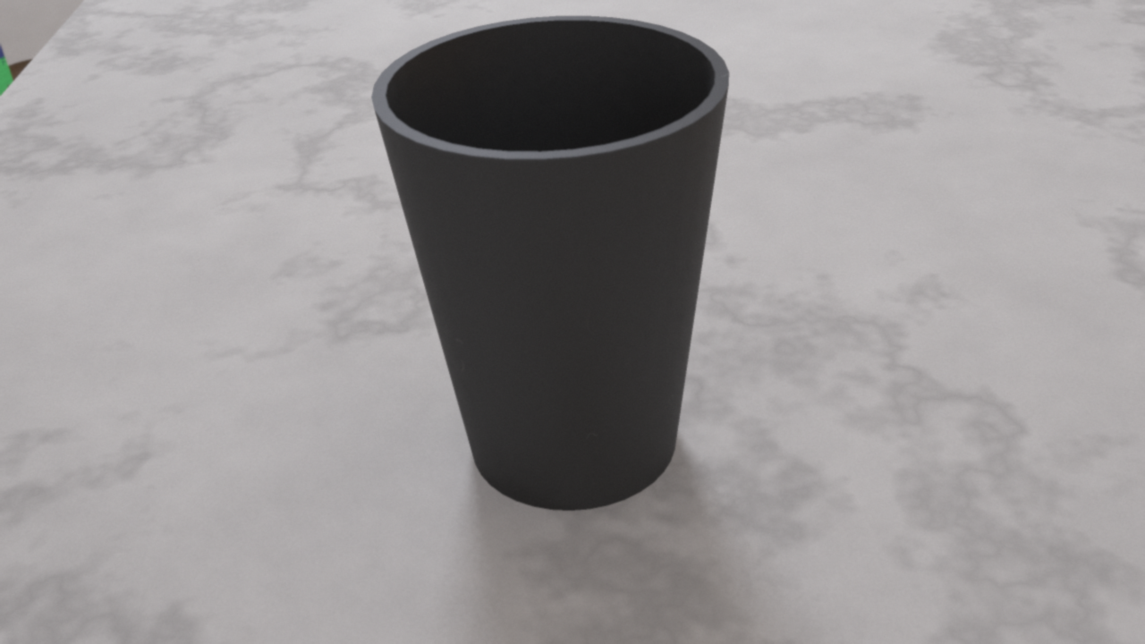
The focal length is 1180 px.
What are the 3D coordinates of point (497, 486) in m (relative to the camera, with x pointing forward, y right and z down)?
(0.294, -0.019, 0.041)

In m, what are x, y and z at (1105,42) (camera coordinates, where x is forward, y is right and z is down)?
(0.512, 0.231, -0.121)

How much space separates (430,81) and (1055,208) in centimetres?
23.1

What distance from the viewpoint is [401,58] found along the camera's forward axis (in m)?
0.267

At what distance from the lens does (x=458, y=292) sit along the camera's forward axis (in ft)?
0.831

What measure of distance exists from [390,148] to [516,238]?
1.32 inches

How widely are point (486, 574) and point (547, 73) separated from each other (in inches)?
4.75

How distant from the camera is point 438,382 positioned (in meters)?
0.334

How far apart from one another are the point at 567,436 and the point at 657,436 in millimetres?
25

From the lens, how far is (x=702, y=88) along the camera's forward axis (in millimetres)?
263

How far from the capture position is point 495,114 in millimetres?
290

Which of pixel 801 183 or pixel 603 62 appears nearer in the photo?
pixel 603 62

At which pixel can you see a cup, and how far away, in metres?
(560, 238), 0.234 metres

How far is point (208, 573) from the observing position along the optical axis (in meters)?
0.277

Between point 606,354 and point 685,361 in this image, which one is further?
point 685,361

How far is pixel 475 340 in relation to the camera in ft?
0.854

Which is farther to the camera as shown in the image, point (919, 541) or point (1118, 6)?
point (1118, 6)

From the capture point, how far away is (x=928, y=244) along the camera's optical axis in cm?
38.2
